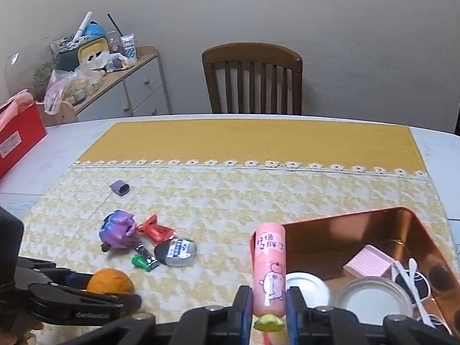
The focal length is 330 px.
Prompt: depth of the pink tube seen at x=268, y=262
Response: 15 centimeters.

